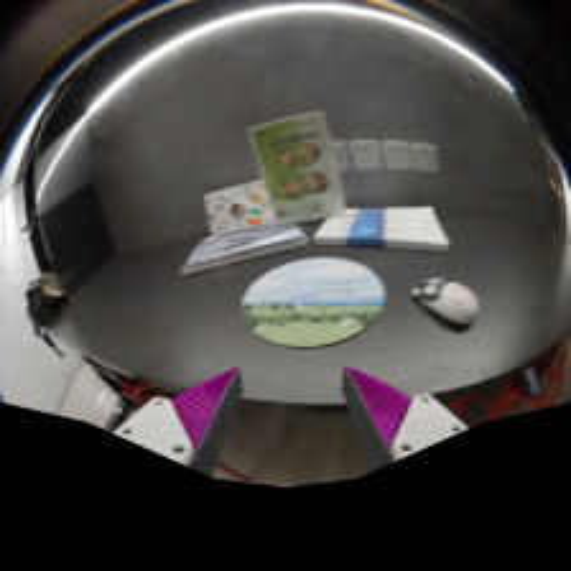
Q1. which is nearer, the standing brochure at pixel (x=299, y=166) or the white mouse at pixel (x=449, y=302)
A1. The white mouse.

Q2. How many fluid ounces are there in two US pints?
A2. 32 US fluid ounces

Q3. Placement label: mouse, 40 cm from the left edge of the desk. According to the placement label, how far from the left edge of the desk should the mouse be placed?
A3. 40 cm

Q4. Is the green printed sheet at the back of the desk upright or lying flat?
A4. The green printed sheet is upright.

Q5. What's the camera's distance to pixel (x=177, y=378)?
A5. 237mm.

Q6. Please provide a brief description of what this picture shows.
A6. The picture shows a fisheye view of a dark desk holding a computer mouse, an oval mat with a landscape design, stacks of paper items and printed cards, with two gripper fingers in the foreground.

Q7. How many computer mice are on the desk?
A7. There is one computer mouse on the desk.

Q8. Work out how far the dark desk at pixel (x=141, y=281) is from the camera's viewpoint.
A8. 535mm.

